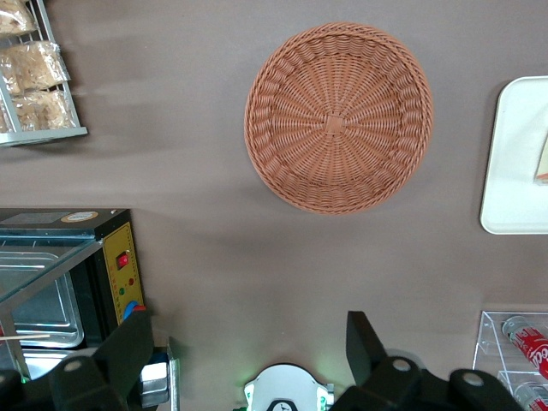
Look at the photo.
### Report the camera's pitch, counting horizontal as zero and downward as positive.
72°.

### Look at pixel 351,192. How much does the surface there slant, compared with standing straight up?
39°.

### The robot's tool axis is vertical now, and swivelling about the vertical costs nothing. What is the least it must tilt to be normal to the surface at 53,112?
7°.

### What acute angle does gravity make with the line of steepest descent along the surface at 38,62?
84°.

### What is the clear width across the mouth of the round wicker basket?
274 millimetres.

